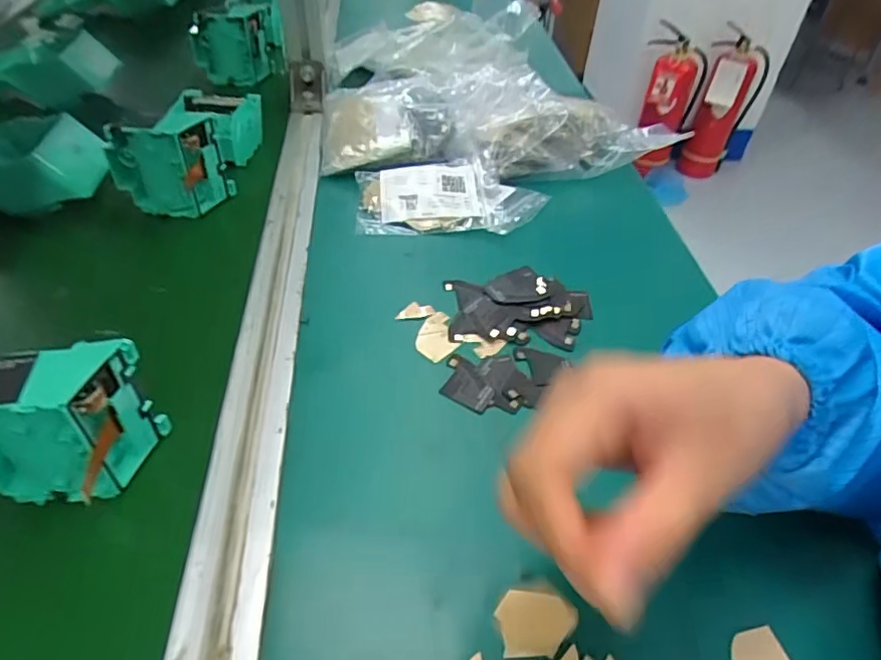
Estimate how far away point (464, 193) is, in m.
0.46
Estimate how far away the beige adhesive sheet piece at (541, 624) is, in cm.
25.0
